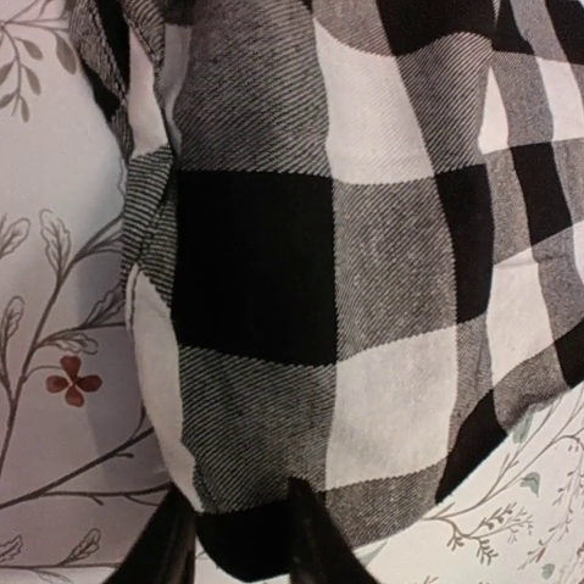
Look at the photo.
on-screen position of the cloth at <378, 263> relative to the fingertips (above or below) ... Above.
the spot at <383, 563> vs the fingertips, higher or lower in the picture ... Lower.
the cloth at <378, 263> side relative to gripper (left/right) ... Right.
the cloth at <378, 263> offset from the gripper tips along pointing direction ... 2.4 centimeters.
